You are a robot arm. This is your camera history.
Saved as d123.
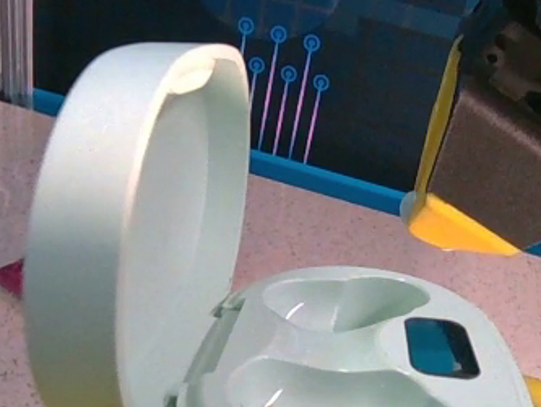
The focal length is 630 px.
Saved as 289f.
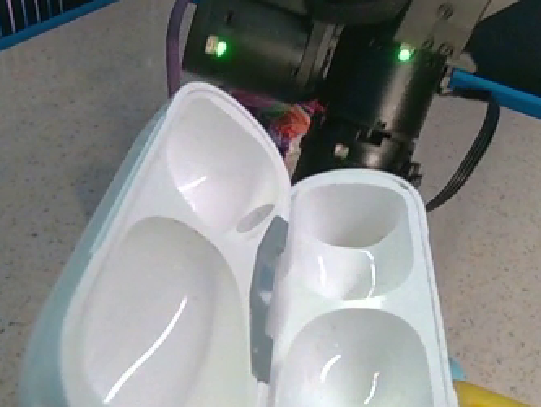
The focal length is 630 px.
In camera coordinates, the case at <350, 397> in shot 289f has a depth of 69 mm.
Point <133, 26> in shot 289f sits 751 mm from the camera.
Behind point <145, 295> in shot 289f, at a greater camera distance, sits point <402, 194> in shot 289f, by 24 mm.
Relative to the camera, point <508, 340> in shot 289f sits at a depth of 423 mm.
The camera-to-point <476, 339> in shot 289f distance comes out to 423 mm.
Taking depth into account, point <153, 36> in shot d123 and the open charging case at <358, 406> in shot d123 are 689 mm apart.
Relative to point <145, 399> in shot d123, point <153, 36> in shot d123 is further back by 648 mm.
